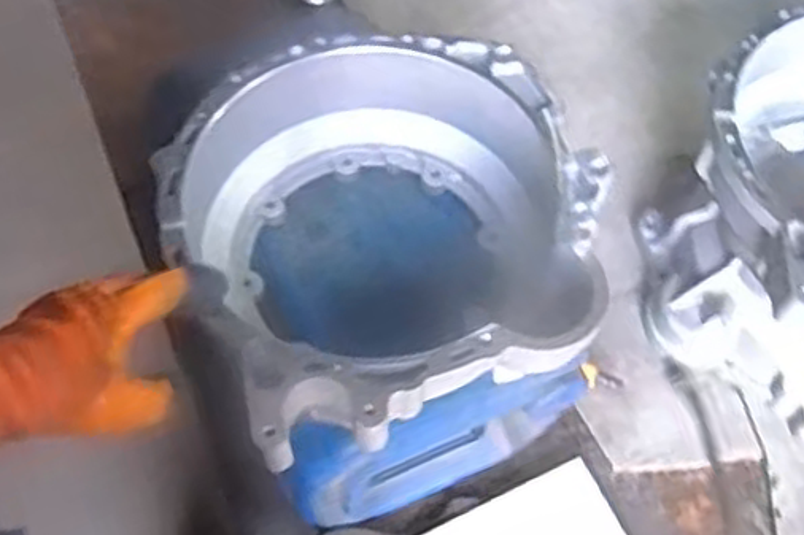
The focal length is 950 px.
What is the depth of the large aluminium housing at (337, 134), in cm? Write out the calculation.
Edge pixels: (224, 337), (609, 169)
Real size ≈ 33.4 cm
Size in the image = √((609 − 224)² + (337 − 169)²) = 420 px
Depth = focal length × real size ÷ size in the image = 950 × 33.4 ÷ 420 = 75.5 cm
